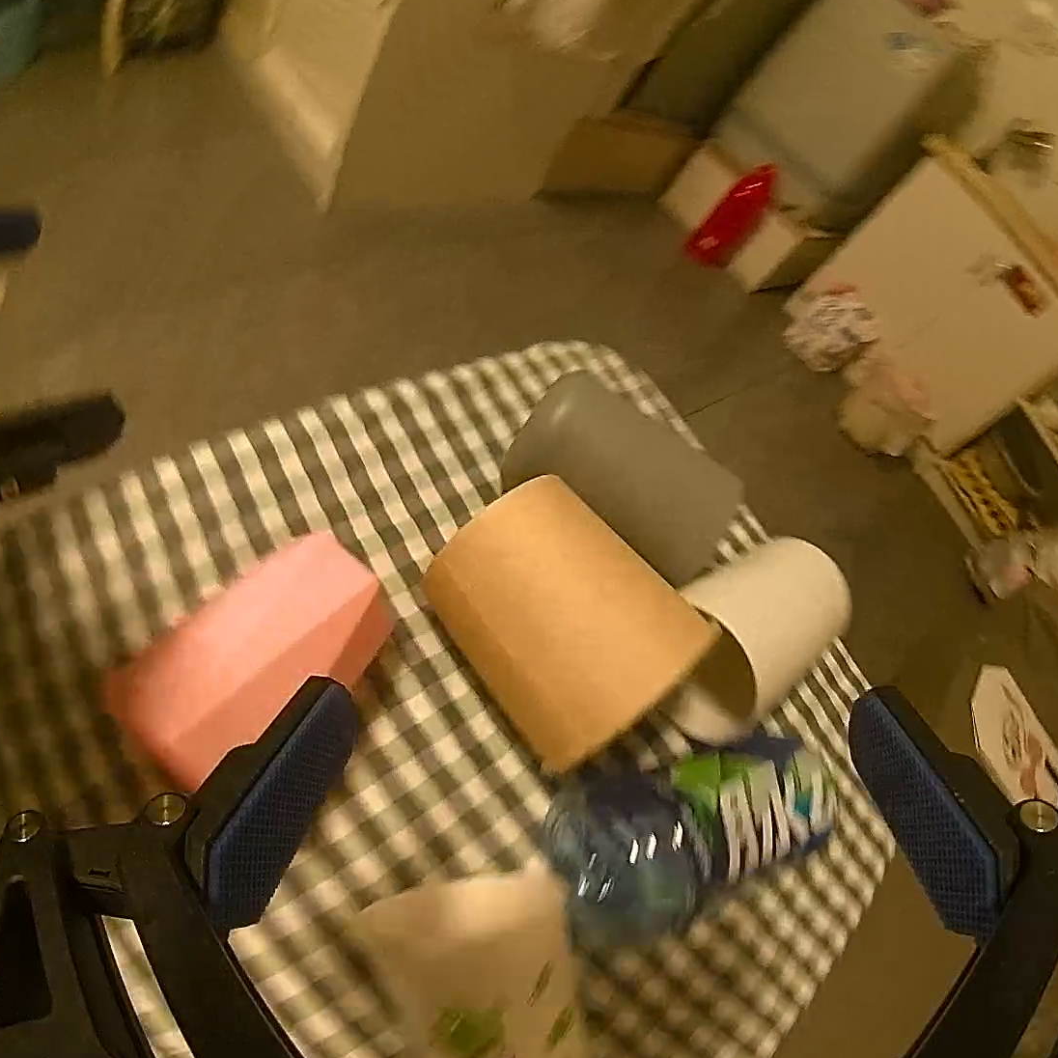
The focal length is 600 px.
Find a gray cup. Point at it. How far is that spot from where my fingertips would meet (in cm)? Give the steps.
Where the fingertips would meet: at (610, 676), depth ≈ 12.9 cm
Gray cup: at (655, 488), depth ≈ 26.2 cm
Forward = object depth - fingertip depth = 26.2 - 12.9 = 13.3 cm
Right of the fingertips ≈ 2.1 cm
Down from the fingertips ≈ -4.7 cm
Straight-line distance = √(forward² + right² + down²) = √(13.3² + 2.1² + (-4.7)²) = 14.3 cm
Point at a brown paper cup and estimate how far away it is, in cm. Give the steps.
Position in the image: (575, 637)
Edge pixels: (477, 516), (644, 713)
Size in pixels = √((644 - 477)² + (713 - 516)²) = 258 px
True size ≈ 8.7 cm
Distance from the camera = focal length · true size / size in pixels = 600 · 8.7 / 258 = 20.2 cm
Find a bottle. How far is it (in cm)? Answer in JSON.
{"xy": [640, 850], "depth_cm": 17.6}
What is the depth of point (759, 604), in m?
0.254
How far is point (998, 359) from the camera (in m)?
1.434
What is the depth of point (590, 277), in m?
1.371
